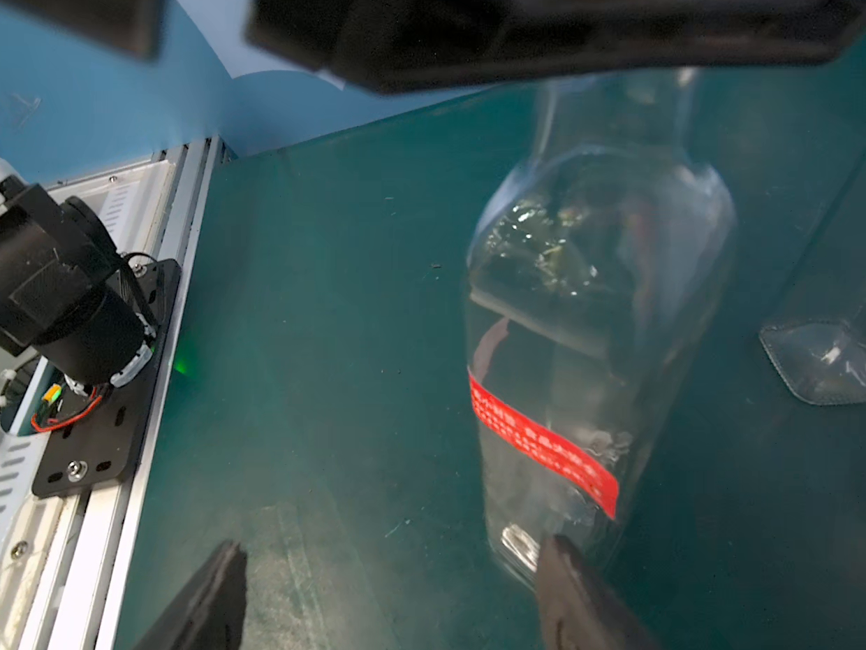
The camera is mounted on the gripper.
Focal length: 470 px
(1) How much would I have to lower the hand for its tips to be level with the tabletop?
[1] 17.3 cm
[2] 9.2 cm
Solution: [1]
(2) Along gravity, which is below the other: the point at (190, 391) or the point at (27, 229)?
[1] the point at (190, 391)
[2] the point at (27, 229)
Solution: [1]
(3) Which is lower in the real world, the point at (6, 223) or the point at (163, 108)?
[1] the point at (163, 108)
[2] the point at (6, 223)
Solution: [1]
